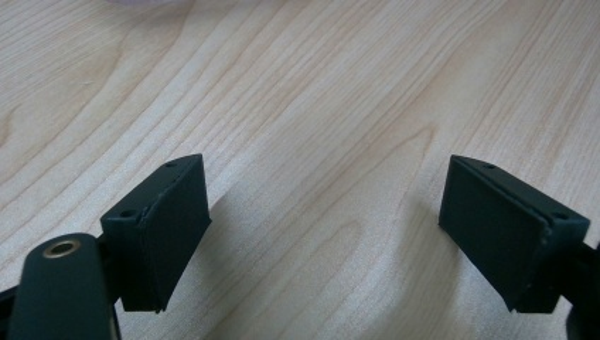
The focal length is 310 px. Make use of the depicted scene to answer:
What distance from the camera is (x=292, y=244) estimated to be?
0.328 feet

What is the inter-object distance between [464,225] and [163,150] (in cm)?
10.3

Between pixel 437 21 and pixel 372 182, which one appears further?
pixel 437 21

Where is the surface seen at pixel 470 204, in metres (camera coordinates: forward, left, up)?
(0.077, -0.043, -0.009)

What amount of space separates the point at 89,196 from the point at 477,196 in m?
0.121

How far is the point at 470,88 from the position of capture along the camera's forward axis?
128 millimetres

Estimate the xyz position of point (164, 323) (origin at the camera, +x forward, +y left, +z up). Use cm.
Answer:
(9.0, 4.0, -4.5)

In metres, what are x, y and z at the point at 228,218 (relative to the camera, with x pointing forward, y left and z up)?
(0.103, 0.024, -0.016)

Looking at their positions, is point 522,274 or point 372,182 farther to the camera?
point 372,182

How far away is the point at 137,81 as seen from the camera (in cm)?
12.9

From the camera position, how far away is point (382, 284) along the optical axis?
0.310ft

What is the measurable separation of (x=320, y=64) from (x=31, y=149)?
0.118 metres

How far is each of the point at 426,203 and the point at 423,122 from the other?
34mm

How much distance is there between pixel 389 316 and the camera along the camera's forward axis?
91 millimetres

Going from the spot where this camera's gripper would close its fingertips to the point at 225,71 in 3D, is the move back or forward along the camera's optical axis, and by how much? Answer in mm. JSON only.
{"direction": "forward", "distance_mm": 20}

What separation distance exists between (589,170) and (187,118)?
152mm

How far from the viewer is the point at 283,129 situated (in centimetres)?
11.9

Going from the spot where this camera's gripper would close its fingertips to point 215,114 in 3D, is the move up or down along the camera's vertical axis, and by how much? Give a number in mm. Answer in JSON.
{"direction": "up", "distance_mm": 24}

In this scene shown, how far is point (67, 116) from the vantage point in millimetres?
121

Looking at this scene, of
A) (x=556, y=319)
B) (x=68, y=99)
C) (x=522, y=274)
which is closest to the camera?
(x=522, y=274)

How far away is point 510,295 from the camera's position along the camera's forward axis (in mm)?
66

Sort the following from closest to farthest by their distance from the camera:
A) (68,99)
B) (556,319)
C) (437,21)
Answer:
(556,319)
(68,99)
(437,21)

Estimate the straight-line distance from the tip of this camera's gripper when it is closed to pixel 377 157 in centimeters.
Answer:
2.0

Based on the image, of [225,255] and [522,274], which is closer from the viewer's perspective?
[522,274]

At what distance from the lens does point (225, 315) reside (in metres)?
0.091

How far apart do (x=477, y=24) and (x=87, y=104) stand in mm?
178

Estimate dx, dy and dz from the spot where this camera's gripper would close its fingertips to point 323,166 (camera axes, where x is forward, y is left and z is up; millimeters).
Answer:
(0, 1, 3)
